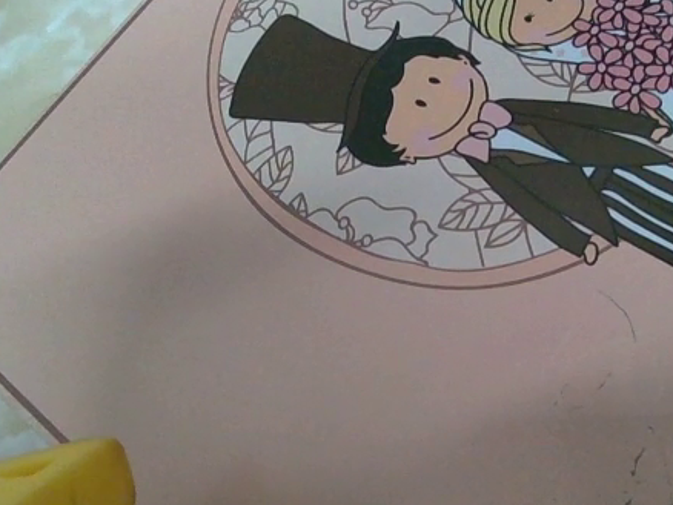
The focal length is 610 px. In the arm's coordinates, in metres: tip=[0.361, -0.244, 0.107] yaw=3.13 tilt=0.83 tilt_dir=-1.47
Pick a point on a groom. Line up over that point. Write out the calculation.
Groom: pixel (576, 168)
Spot straight below the gripper: (466, 480)
Offset right in the picture ≈ 0.040 m
Offset up in the picture ≈ 0.099 m
Picture right, in the arm's axes = (cos(yaw), sin(yaw)) = (cos(3.13), sin(3.13)) = (-1.000, 0.012)
Picture up, in the arm's axes = (-sin(yaw), cos(yaw)) = (-0.012, -1.000)
Move = offset right × picture right + offset up × picture up = 0.040 × (-1.000, 0.012) + 0.099 × (-0.012, -1.000) = (-0.041, -0.099) m
Goal = tip + move = (0.361, -0.244) + (-0.041, -0.099) = (0.320, -0.343) m
Distance to move = √((-0.041)² + (-0.099)²) = 0.107 m
Lined up already (within 0.02 m)? 0.107 ≥ 0.02, so no
